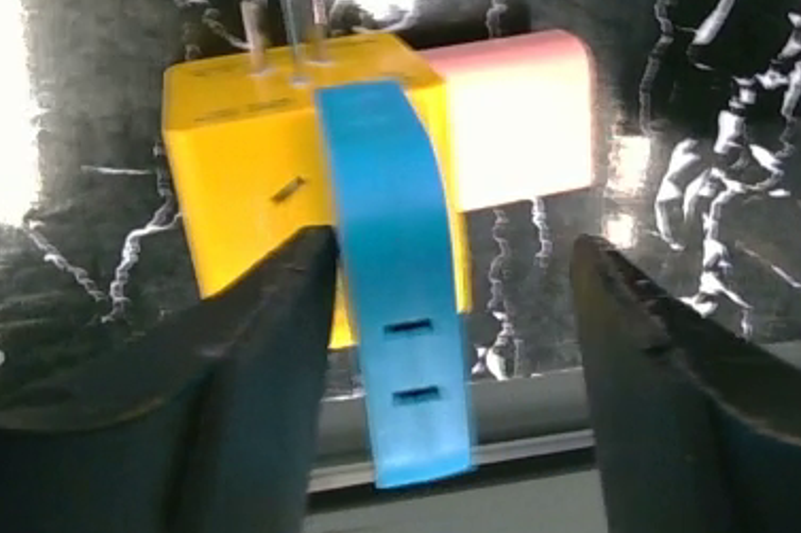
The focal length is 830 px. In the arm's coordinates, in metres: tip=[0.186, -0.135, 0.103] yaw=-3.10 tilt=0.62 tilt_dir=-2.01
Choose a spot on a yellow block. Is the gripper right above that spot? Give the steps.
Yellow block: pixel (239, 128)
Spot straight below the gripper: (353, 114)
Error right in the image ~ -0.033 m
Error up in the image ~ 0.013 m
Image right, in the arm's axes = (cos(yaw), sin(yaw)) = (cos(-3.10), sin(-3.10)) = (-0.999, -0.042)
Image up, in the arm's axes = (-sin(yaw), cos(yaw)) = (0.042, -0.999)
Move = error right * image right + error up * image up = -0.033 * (-0.999, -0.042) + 0.013 * (0.042, -0.999) = (0.034, -0.012) m
Goal = tip + move = (0.186, -0.135) + (0.034, -0.012) = (0.220, -0.147) m
Length of the move = sqrt(0.034**2 + (-0.012)**2) = 0.036 m
Lined up (within 0.02 m)? 0.036 >= 0.02, so no
